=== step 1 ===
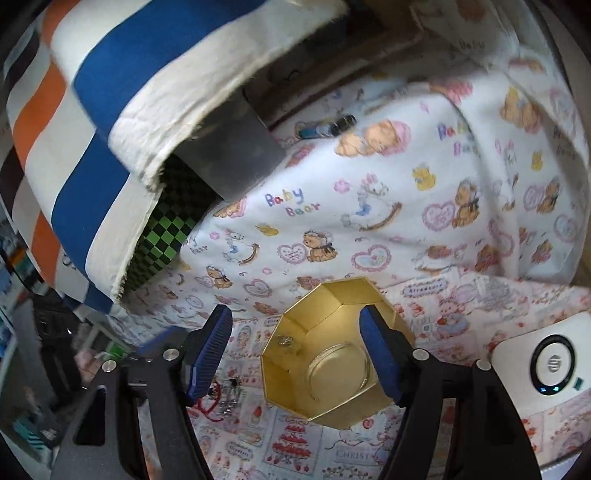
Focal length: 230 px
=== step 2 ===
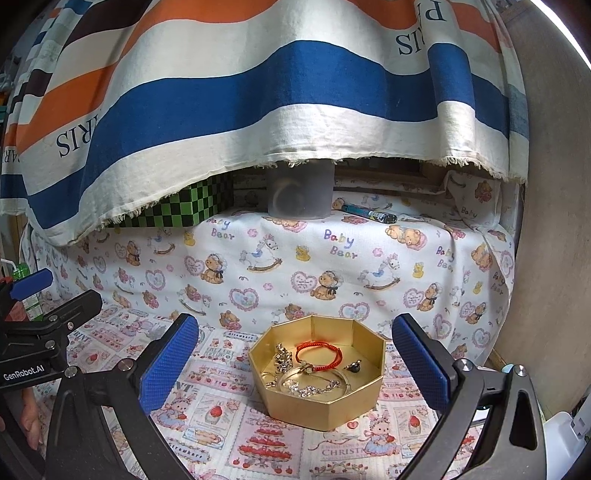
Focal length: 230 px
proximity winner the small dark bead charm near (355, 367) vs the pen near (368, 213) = the small dark bead charm
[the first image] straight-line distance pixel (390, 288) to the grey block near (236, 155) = 18.6 cm
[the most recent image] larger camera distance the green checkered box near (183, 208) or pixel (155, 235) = pixel (155, 235)
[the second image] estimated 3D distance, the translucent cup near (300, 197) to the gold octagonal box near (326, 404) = 19.7 cm
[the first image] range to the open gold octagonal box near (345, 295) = 21.0 cm
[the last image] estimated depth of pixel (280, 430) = 13.8 cm
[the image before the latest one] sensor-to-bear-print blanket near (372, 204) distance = 15.1 cm
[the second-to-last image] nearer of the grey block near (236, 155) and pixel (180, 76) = pixel (180, 76)
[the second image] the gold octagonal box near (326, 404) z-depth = 12.7 cm
